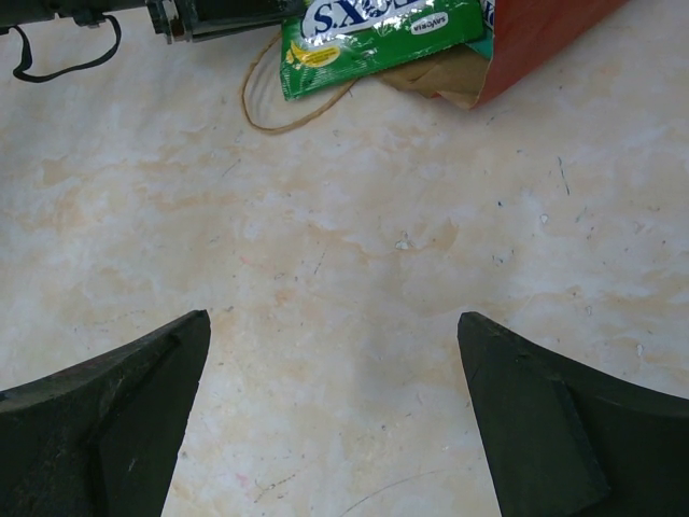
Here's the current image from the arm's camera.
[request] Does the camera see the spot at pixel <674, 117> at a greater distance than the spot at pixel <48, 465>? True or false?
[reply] True
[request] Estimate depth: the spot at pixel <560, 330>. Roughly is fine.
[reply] 0.23 m
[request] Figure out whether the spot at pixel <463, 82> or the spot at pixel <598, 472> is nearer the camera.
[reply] The spot at pixel <598, 472>
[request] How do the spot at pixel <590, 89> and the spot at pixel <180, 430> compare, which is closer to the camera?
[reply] The spot at pixel <180, 430>
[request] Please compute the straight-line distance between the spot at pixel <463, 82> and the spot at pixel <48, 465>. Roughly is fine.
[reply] 0.27 m
